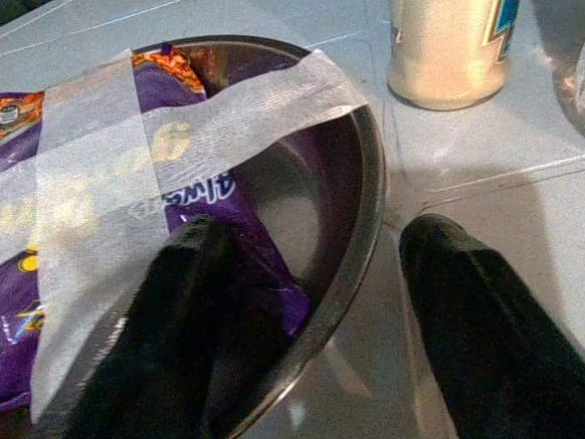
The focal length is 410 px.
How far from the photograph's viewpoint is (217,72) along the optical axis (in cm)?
16.5

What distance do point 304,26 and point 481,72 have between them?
0.118 metres

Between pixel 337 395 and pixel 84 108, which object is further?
pixel 84 108

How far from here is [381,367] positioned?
0.321 ft

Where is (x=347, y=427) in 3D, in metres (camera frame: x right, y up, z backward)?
(0.012, -0.046, -0.093)

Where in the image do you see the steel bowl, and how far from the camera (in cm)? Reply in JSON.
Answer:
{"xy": [355, 221], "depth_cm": 9.9}

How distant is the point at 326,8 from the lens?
9.44 inches

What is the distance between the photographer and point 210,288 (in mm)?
78

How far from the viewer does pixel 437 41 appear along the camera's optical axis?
14.3 centimetres

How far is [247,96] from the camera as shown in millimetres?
121

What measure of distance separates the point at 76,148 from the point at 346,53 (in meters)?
0.136

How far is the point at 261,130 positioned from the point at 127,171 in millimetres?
38

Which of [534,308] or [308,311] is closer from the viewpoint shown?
[534,308]

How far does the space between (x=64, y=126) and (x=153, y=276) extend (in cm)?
8.5

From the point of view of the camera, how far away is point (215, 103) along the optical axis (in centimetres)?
12.4

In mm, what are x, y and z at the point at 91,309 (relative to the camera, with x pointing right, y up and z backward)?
(-46, -21, -95)

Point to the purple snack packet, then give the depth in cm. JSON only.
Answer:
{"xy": [27, 301], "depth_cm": 9.5}

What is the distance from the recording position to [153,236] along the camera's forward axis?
10.2cm

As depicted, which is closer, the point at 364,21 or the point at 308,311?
the point at 308,311
